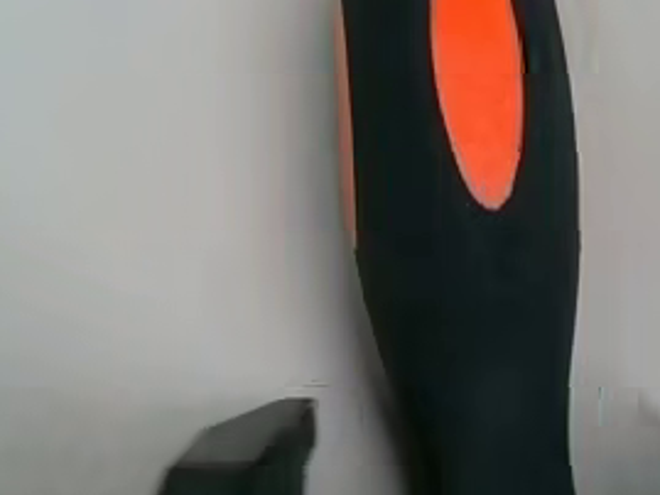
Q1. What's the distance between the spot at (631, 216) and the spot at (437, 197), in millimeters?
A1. 32

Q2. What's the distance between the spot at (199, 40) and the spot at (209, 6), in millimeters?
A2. 5

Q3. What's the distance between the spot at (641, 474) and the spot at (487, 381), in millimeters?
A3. 25

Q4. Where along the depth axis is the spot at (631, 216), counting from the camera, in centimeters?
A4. 11.3

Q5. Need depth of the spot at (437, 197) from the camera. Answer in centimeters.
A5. 9.3

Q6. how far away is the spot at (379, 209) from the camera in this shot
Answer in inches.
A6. 3.8

